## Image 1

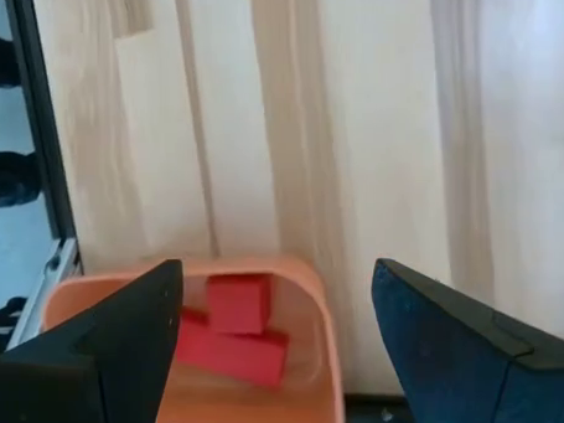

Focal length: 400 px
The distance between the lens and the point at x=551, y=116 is 20.1 centimetres.
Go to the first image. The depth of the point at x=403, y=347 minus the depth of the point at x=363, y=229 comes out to -13.4 centimetres.
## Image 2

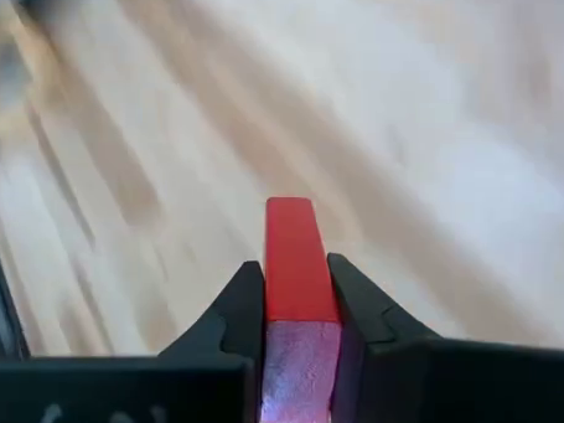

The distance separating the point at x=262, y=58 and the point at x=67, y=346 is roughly 37.0 centimetres.
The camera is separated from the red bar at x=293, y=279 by 9.0 centimetres.
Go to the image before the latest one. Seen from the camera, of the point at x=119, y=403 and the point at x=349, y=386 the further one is the point at x=349, y=386.
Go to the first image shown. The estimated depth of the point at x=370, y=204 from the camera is 22.3 centimetres.
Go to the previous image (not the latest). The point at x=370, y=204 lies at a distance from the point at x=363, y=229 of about 1.5 centimetres.
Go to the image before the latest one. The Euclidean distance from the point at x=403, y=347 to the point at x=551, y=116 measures 16.6 centimetres.
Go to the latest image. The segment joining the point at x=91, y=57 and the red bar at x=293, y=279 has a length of 57.0 centimetres.
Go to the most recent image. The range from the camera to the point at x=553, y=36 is 30.3 centimetres.
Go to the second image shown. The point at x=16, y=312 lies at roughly 45.9 centimetres from the camera.
